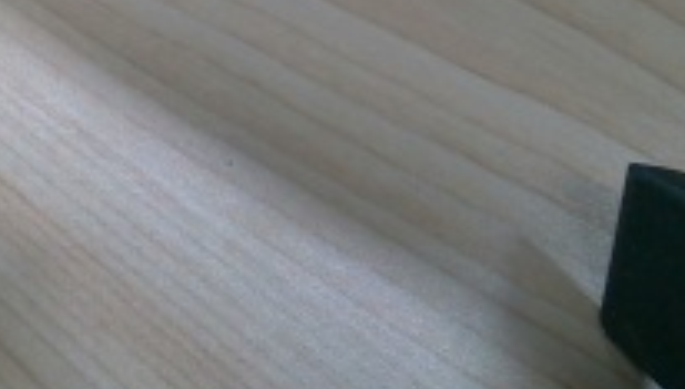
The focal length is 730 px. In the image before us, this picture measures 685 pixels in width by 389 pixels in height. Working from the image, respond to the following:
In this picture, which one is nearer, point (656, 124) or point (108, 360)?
point (108, 360)

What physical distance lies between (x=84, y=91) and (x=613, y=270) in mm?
55

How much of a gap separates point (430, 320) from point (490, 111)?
25mm

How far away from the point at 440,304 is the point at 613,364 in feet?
0.053

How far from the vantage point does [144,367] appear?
0.065 metres

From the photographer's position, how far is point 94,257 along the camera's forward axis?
0.068m

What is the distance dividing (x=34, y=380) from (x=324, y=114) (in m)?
0.040

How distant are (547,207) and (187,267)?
3.7cm

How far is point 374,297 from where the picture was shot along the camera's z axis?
2.83 inches

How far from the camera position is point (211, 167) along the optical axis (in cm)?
7.5

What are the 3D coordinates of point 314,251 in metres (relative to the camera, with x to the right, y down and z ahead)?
(-0.003, 0.006, 0.073)

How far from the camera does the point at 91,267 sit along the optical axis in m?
0.068

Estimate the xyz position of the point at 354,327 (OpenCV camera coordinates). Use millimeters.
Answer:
(1, 12, 70)

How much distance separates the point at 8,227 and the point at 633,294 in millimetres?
57

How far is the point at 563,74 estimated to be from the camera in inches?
3.41

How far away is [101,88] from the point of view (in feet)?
0.250

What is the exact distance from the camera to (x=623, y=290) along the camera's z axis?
68 mm

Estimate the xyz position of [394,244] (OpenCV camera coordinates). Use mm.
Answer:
(5, 5, 75)

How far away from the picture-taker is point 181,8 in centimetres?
8.2
